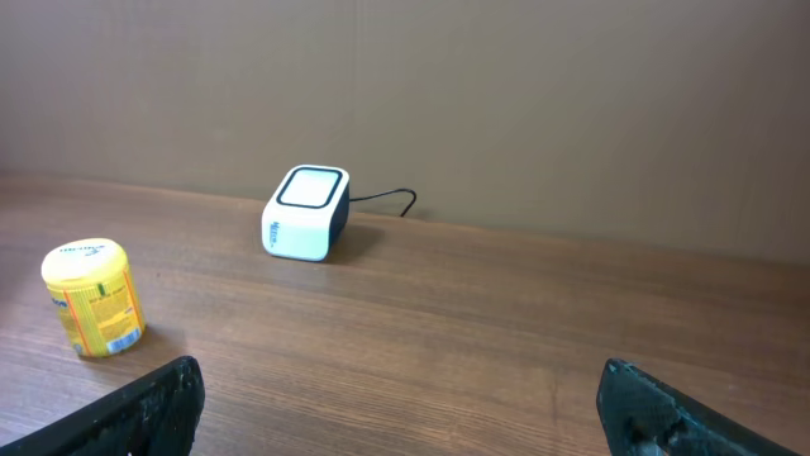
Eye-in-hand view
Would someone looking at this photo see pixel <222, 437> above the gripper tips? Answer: No
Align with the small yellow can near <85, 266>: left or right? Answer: Left
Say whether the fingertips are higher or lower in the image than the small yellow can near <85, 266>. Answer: Lower
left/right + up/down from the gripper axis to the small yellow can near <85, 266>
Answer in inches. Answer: Left 10.1 inches / down 3.7 inches
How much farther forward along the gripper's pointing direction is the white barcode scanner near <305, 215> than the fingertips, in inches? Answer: Approx. 15.5 inches
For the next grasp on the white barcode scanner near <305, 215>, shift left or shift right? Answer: Left
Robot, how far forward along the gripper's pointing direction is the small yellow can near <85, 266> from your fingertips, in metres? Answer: Approx. 0.211 metres
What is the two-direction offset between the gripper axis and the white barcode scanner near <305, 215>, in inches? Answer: Left 4.7 inches / down 5.0 inches
